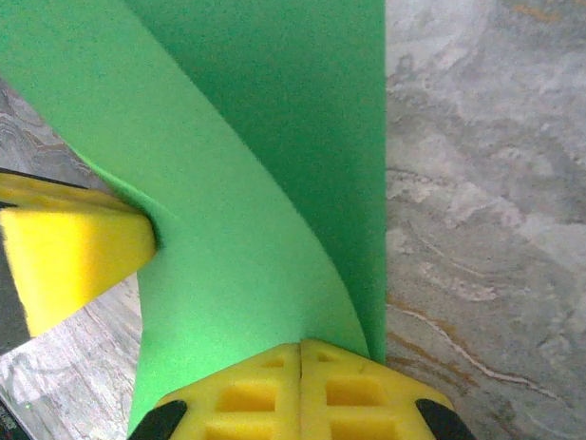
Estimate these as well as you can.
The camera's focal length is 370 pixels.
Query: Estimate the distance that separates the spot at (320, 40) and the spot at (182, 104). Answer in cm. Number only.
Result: 4.3
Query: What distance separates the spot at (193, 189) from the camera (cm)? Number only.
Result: 10.2
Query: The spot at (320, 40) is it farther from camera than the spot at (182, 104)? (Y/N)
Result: N
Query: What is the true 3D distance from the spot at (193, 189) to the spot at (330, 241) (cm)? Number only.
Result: 4.4
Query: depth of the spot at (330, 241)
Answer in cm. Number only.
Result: 7.9
